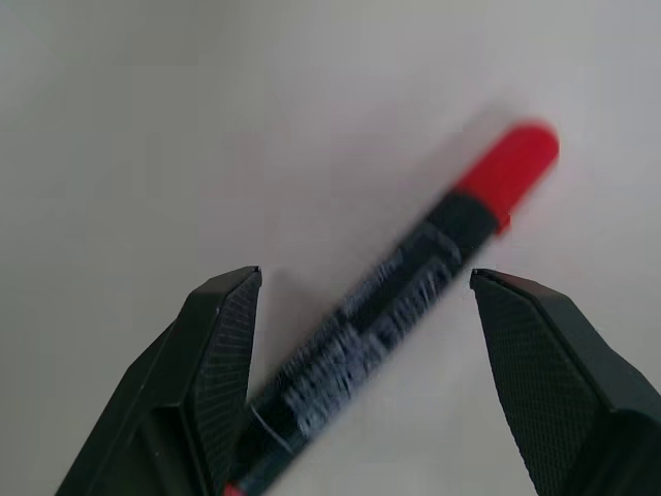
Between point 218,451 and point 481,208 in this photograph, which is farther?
point 481,208

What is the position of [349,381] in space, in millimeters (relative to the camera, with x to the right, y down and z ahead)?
(5, 32, 97)

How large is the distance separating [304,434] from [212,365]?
0.041 m

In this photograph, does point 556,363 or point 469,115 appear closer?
point 556,363

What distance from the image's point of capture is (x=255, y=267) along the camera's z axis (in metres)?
0.094

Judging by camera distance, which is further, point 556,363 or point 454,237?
point 454,237

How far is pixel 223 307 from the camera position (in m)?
0.073

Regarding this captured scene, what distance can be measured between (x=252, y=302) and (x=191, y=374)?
0.100ft

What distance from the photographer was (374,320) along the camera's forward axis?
98 millimetres

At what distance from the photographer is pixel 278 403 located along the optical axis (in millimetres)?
96

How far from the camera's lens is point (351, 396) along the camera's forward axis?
99 mm

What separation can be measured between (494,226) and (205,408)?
3.25 inches

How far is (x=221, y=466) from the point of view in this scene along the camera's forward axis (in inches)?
2.69

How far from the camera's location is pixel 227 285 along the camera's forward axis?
81 mm

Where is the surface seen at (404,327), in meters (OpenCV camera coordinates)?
(0.019, 0.019, 0.100)

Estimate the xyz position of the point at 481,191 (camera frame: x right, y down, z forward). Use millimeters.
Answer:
(41, -15, 107)

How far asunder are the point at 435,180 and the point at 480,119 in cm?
2.4

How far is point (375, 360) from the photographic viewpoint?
0.098m

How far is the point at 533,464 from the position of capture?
0.069 metres

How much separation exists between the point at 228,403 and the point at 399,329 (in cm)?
4.5

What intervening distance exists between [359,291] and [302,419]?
3.3cm
